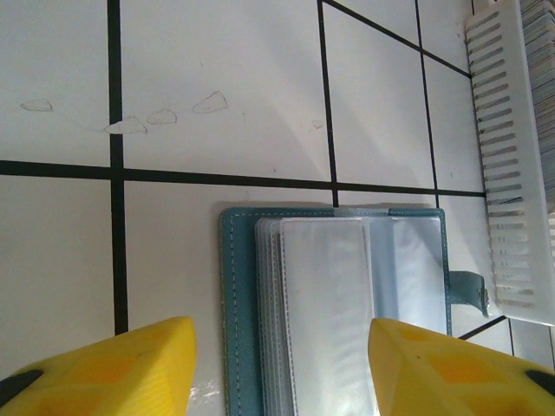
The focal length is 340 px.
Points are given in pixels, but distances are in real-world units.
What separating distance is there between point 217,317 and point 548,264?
23.6cm

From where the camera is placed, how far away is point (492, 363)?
0.066 meters

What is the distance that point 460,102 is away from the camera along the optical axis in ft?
0.872

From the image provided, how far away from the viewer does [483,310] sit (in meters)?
0.199

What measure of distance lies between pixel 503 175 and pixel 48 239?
11.55 inches

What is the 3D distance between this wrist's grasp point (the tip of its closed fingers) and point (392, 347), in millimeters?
30

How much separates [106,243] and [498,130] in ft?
0.929

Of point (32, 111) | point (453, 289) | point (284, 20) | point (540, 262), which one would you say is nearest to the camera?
point (32, 111)

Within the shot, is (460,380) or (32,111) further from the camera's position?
(32,111)

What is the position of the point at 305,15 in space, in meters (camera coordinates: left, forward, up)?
(-0.015, 0.169, 0.097)

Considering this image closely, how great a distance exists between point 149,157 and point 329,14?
13.0cm

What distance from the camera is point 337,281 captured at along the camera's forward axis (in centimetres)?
14.4

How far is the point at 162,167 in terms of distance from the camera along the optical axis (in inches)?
4.62

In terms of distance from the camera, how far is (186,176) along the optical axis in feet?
0.401

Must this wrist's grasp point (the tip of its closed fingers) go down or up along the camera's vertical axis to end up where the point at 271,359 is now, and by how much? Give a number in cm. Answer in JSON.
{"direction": "down", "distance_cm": 2.0}

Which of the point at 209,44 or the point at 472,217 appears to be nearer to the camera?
the point at 209,44

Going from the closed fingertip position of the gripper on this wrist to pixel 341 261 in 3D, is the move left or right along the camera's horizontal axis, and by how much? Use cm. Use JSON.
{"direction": "right", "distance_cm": 2.6}

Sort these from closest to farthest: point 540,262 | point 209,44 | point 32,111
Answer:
point 32,111 → point 209,44 → point 540,262

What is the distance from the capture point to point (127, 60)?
11.3cm

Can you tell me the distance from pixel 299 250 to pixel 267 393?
0.053 metres

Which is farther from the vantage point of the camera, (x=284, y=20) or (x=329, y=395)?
(x=284, y=20)

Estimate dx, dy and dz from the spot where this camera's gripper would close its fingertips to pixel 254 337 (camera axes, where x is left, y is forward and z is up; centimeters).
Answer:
(0.9, 3.2, -1.3)

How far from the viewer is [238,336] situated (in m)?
0.123

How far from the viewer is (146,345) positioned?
0.243 feet

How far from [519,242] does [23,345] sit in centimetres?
29.4

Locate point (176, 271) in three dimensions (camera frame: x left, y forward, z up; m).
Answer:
(0.034, 0.116, -0.021)

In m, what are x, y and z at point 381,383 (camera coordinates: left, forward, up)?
(-0.026, 0.084, -0.043)
